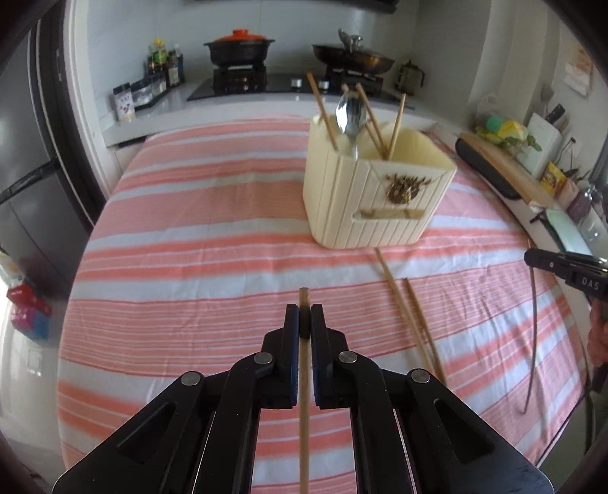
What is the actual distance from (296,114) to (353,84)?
0.357 meters

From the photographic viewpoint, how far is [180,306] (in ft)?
0.716

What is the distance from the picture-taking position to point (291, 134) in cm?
48.5

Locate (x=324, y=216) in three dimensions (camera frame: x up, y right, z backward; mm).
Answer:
(39, 25, -254)

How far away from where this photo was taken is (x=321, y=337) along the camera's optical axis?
8.5cm

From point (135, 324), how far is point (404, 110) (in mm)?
852

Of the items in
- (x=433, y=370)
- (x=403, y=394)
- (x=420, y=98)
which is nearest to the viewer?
(x=403, y=394)

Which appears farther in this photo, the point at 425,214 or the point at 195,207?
the point at 195,207

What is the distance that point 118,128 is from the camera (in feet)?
1.416

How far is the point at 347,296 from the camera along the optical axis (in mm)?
247

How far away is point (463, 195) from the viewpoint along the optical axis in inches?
16.05

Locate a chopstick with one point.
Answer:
(304,380)

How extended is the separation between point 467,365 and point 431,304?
9.1 centimetres

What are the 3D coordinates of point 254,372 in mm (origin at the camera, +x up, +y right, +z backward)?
(-38, -15, -66)

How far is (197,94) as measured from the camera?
0.552 m

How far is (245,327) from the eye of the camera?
215mm

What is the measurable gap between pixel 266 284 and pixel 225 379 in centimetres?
18.1
